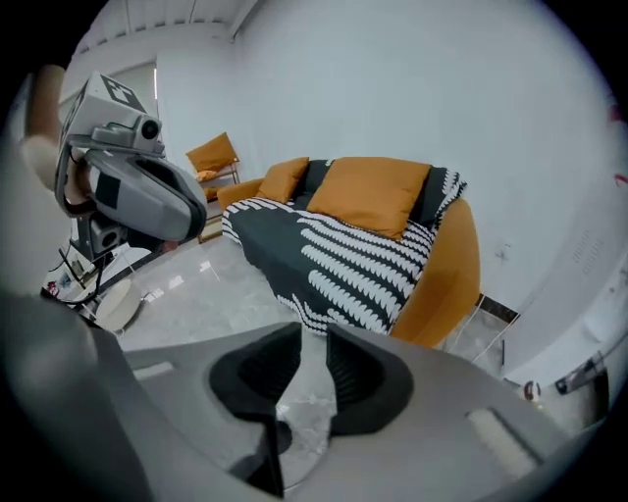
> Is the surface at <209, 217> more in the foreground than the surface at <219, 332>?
no
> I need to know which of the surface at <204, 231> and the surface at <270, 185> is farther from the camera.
the surface at <204, 231>
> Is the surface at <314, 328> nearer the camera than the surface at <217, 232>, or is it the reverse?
the surface at <314, 328>
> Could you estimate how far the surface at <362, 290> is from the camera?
about 368 millimeters
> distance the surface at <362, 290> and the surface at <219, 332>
about 763 millimeters
